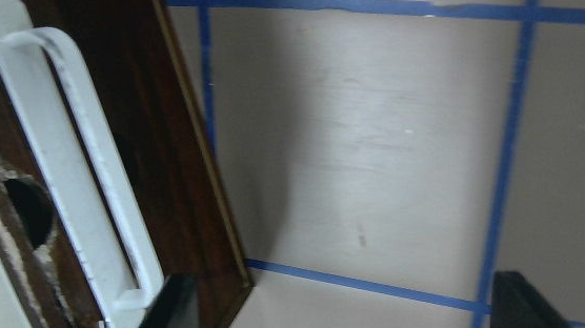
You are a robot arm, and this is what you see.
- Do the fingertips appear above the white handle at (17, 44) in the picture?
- No
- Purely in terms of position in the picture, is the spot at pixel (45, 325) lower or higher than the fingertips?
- Lower
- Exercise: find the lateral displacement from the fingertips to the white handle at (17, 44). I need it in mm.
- Left 159 mm
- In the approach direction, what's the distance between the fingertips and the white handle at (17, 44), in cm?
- 10.2 cm
